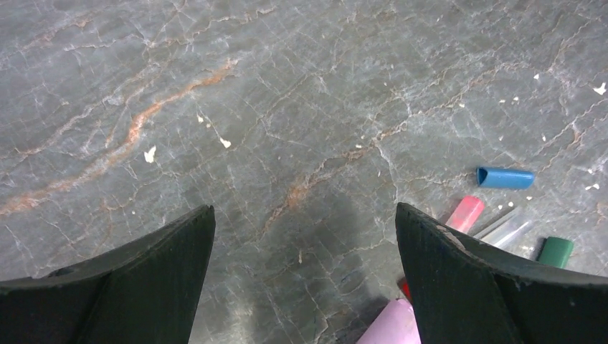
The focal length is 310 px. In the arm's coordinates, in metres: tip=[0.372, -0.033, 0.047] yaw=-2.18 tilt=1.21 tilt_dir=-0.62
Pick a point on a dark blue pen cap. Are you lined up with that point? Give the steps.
Dark blue pen cap: pixel (499, 178)
Where the gripper would land, going straight down: (304, 224)
Gap right in the image ≈ 0.120 m
Gap up in the image ≈ 0.026 m
Image right, in the arm's axes = (cos(yaw), sin(yaw)) = (cos(-2.18), sin(-2.18)) = (-0.572, -0.820)
Image up, in the arm's axes = (-sin(yaw), cos(yaw)) = (0.820, -0.572)
Move = gap right × image right + gap up × image up = 0.120 × (-0.572, -0.820) + 0.026 × (0.820, -0.572) = (-0.047, -0.113) m
New position = tip + move = (0.372, -0.033) + (-0.047, -0.113) = (0.325, -0.146) m
Length of the move = √((-0.047)² + (-0.113)²) = 0.122 m
Lined up (within 0.02 m)? 0.122 ≥ 0.02, so no
